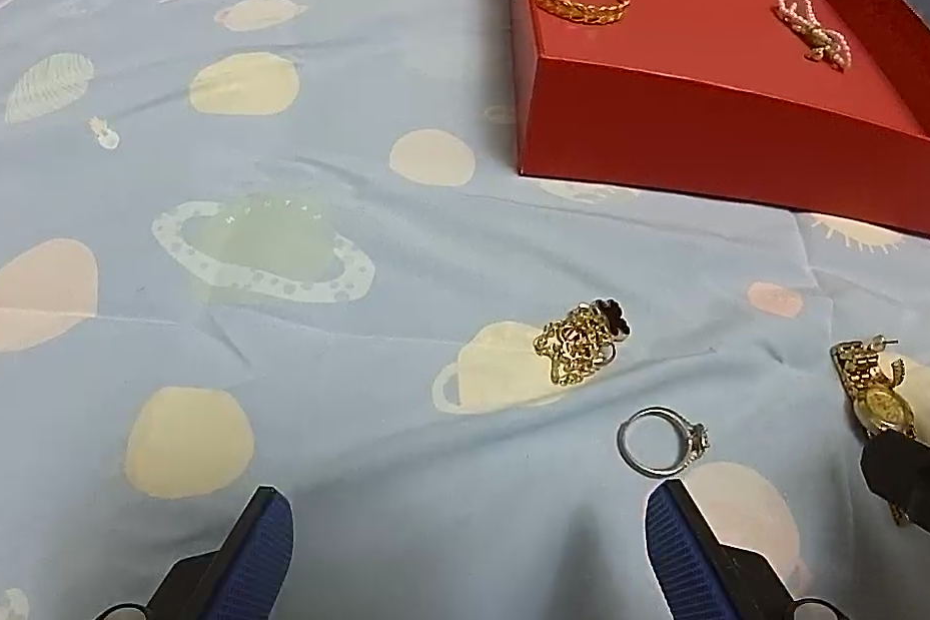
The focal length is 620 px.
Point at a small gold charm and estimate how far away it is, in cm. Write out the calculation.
Location: (582, 342)
Edges: (568, 313), (600, 369)
Span in the image = √((600 − 568)² + (369 − 313)²) = 64 px
True span ≈ 1.9 cm
Distance = focal length × true span ÷ span in the image = 620 × 1.9 ÷ 64 = 18.4 cm
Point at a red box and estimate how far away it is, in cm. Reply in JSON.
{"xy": [699, 93], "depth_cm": 17.5}
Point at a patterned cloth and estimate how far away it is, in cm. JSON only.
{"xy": [198, 224], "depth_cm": 18.3}
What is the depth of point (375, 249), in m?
0.185
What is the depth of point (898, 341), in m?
0.192
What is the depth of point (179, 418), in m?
0.148
